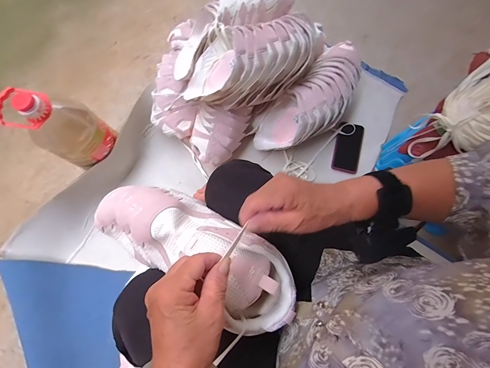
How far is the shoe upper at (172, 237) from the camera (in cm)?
35.5
